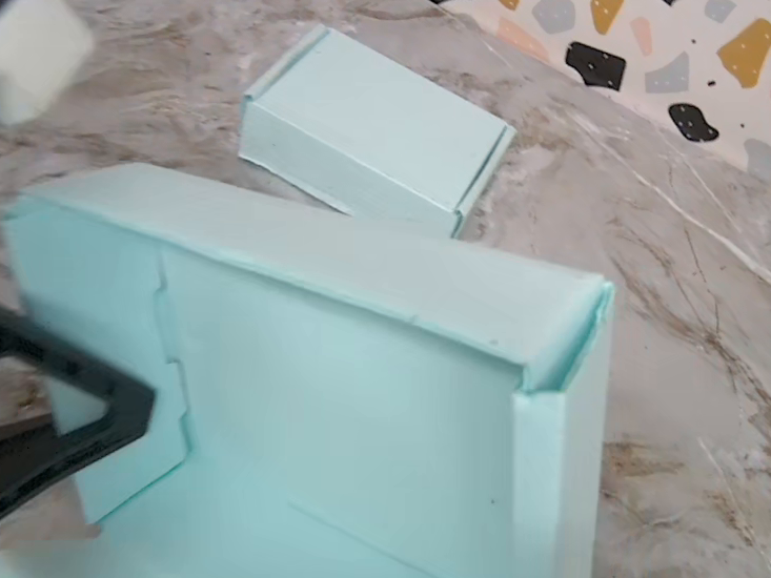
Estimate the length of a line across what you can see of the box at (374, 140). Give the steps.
Actual size ≈ 15.6 cm
Edge pixels: (260, 78), (478, 197)
Size in pixels = √((478 − 260)² + (197 − 78)²) = 248 px
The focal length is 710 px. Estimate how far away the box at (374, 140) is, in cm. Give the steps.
Depth = focal length × actual size ÷ size in pixels = 710 × 15.6 ÷ 248 = 44.7 cm
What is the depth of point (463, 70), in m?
0.591
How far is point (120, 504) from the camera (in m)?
0.265
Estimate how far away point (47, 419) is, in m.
0.212
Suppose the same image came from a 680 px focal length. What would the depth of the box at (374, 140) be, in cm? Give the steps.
Depth = focal length × actual size ÷ size in pixels = 680 × 15.6 ÷ 248 = 42.8 cm
